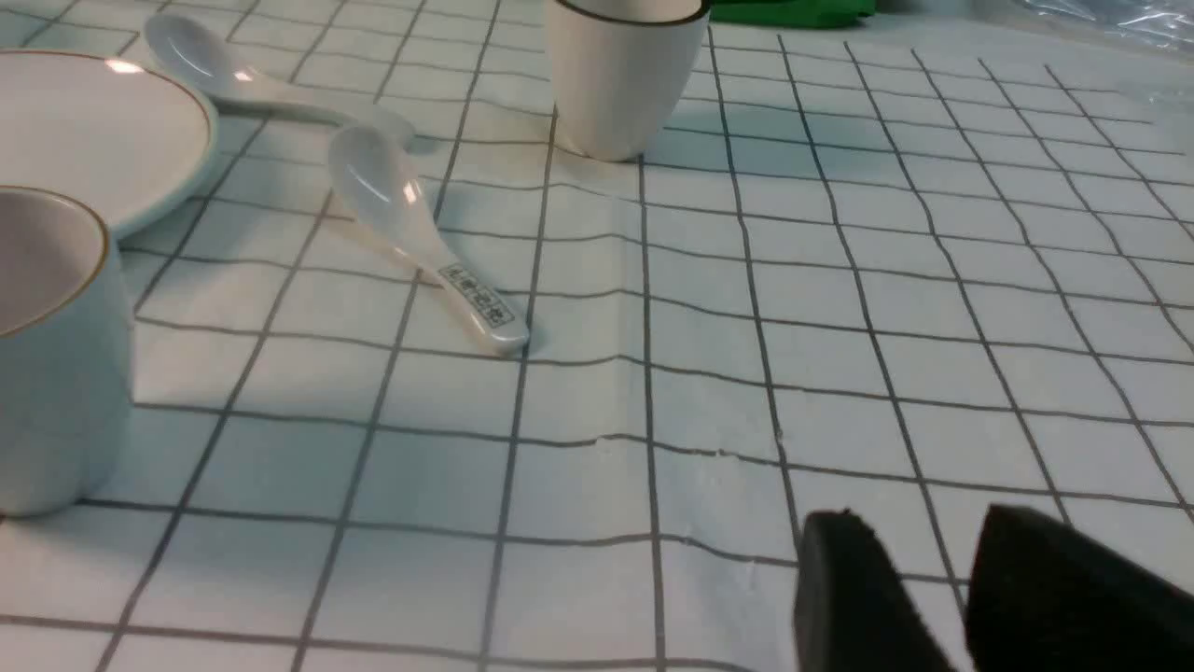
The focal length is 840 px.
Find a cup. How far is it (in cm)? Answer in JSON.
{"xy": [63, 306], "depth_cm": 20.5}
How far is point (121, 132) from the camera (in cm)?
39.3
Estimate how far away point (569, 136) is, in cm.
43.6
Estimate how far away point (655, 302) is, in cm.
35.3
